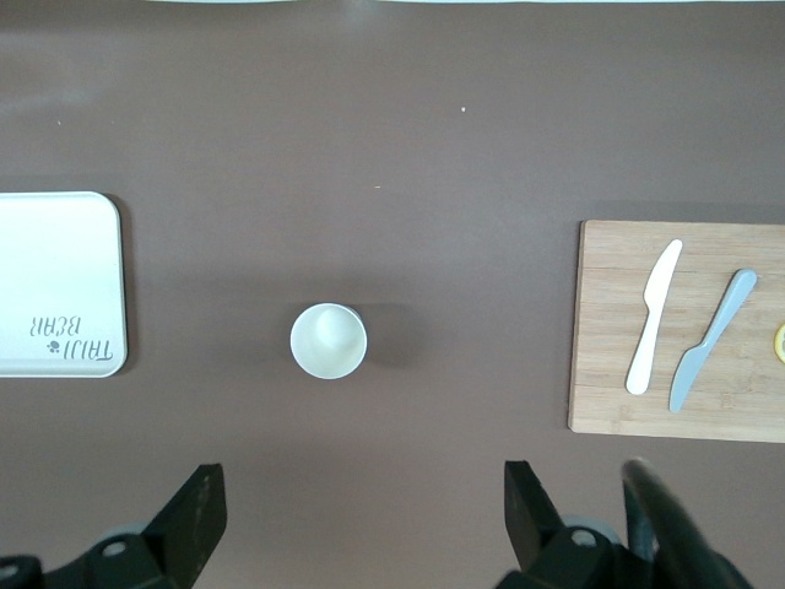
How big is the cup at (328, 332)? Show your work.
Physical span ≈ 8.3 cm
Edge pixels: (328, 303), (328, 378)
Span in the image = 378 - 303 = 75 px
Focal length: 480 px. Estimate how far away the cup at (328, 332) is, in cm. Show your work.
Distance from the camera = focal length · physical span / span in the image = 480 · 8.3 / 75 = 53.1 cm
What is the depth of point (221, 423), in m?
0.57
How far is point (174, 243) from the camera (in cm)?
55.5
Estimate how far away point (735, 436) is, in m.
0.52
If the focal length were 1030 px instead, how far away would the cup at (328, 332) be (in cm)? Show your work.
Distance from the camera = focal length · physical span / span in the image = 1030 · 8.3 / 75 = 114.0 cm
